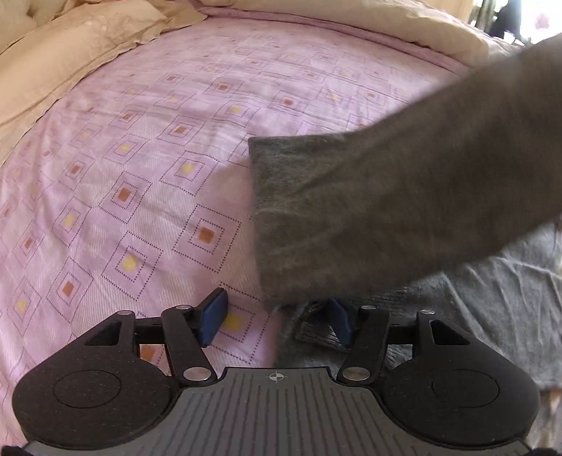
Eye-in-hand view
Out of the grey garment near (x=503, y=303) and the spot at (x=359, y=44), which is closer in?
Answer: the grey garment near (x=503, y=303)
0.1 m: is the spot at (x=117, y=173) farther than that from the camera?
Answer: yes
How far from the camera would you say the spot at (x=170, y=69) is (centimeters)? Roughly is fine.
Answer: 29 cm
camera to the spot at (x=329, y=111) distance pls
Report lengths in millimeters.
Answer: 247 mm
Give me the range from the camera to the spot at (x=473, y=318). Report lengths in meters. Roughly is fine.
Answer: 0.13 m
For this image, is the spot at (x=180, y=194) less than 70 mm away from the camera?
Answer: no
